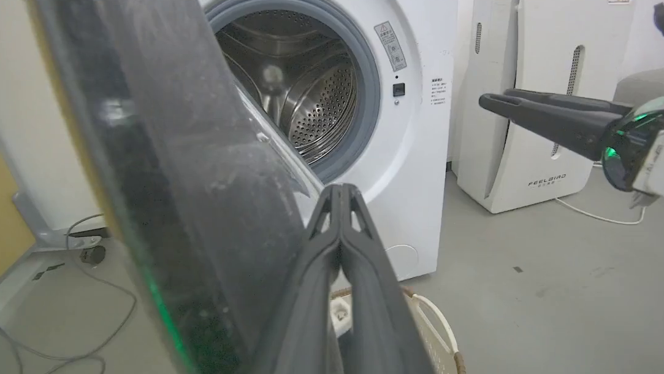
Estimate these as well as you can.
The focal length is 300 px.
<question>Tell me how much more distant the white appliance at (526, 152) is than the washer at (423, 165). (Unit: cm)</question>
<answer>The white appliance at (526, 152) is 24.3cm farther back.</answer>
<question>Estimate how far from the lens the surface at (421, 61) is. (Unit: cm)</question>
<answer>I'd say 48.6cm.</answer>
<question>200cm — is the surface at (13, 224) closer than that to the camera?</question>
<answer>Yes.</answer>
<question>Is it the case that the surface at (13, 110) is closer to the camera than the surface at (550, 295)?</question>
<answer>No.</answer>
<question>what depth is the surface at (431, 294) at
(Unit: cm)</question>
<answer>The surface at (431, 294) sits about 71.6cm away.</answer>
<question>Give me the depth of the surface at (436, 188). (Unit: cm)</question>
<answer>61.6cm.</answer>
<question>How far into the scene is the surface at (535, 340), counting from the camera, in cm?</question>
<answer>Approximately 58.2cm.</answer>
